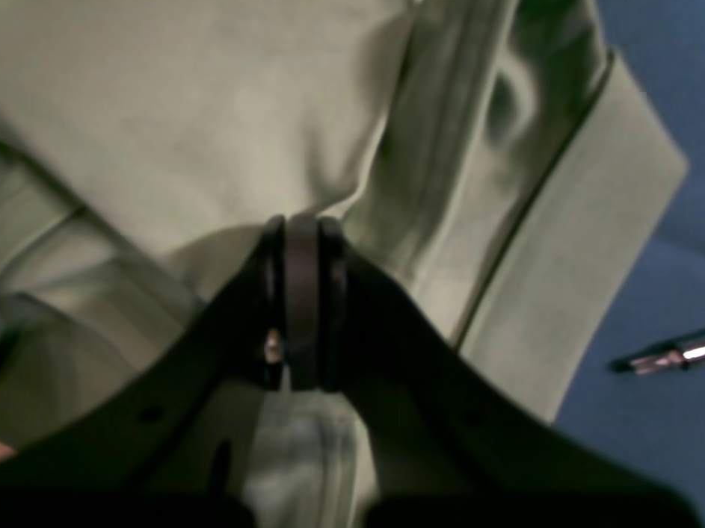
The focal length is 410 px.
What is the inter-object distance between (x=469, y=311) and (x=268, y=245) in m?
0.086

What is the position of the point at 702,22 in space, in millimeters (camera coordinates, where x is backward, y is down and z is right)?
(-147, -81, 116)

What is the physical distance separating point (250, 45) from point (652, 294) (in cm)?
16.6

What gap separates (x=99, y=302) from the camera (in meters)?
0.147

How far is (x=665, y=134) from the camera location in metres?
0.145

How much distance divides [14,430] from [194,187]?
0.453 ft

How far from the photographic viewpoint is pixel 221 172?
0.441 feet

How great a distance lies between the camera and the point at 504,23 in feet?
0.436

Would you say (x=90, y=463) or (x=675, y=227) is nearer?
(x=90, y=463)

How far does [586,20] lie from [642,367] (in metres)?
0.123

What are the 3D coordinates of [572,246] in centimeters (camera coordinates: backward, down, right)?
(-14.8, -0.6, 7.5)

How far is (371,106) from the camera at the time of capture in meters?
0.135

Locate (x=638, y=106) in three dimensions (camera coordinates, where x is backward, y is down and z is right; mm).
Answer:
(-141, -51, 92)

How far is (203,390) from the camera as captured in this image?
61 mm

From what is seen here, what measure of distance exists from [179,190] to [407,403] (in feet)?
0.346

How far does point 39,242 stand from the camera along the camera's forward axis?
0.133 metres

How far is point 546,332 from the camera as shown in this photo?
0.501 ft

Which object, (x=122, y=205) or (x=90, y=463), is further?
(x=122, y=205)

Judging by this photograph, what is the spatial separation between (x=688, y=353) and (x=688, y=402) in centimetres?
2.0

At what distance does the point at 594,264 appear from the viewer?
150 millimetres
